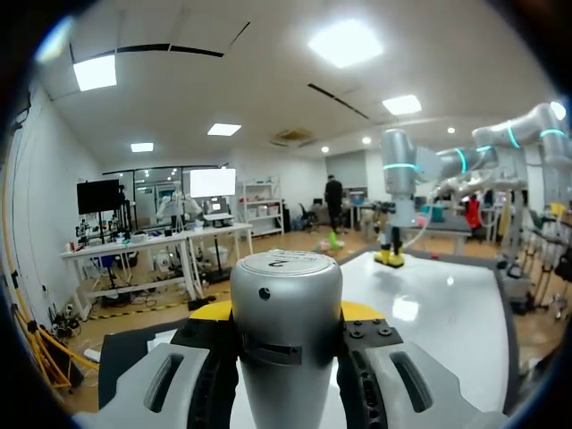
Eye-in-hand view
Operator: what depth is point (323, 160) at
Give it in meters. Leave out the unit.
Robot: 6.433
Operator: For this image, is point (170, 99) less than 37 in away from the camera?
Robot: No.
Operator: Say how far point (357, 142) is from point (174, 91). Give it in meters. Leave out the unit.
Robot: 4.632
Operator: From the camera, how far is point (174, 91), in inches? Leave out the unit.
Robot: 70.2
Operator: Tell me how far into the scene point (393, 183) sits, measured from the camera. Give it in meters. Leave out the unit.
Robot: 0.466
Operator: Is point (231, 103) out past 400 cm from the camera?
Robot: No.
